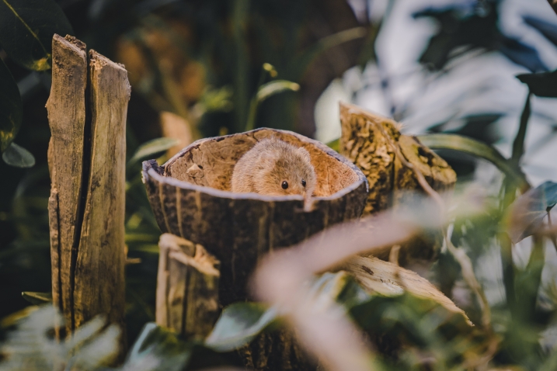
What would you say the width of the cut log seen at (86, 184) is? Write numbers in words.
Answer: four centimetres
Check whether the width of the brown mouse seen at (275, 170) is under 5 centimetres. Reply YES or NO.
Answer: YES
Planning a pinch grasp on the coconut husk texture seen at (247, 215): how wide is it? Write numbers in words.
Answer: ten centimetres
